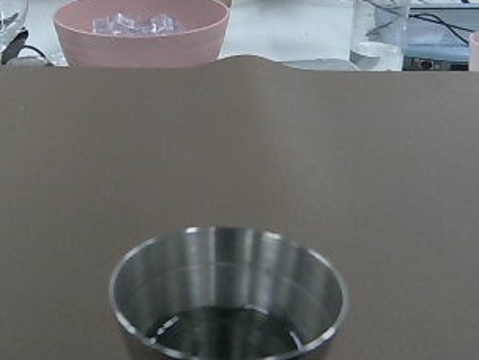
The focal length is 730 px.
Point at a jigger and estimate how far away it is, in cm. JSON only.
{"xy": [230, 313], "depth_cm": 16.7}
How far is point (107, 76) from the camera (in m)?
0.596
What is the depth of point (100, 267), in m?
0.350
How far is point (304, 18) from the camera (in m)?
1.127
